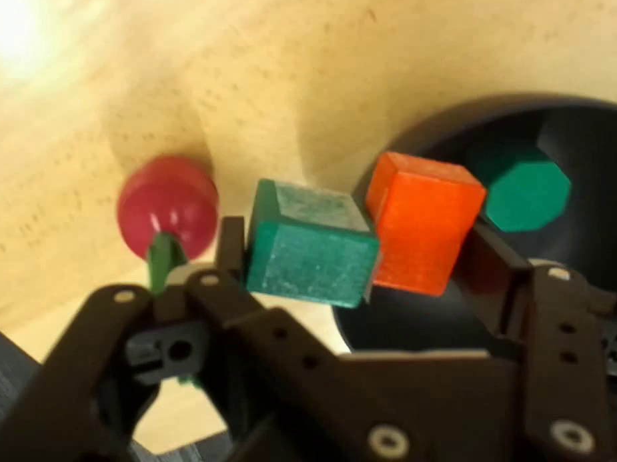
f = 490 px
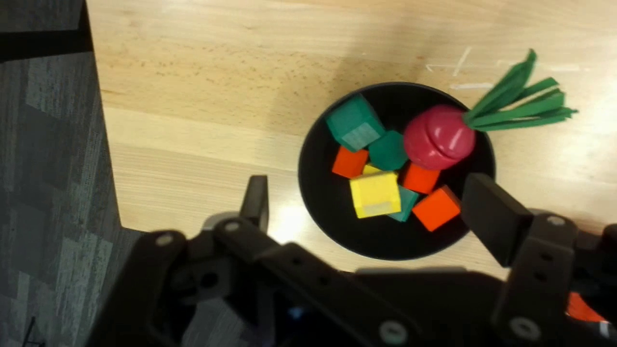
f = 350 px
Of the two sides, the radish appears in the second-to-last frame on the left.
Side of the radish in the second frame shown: right.
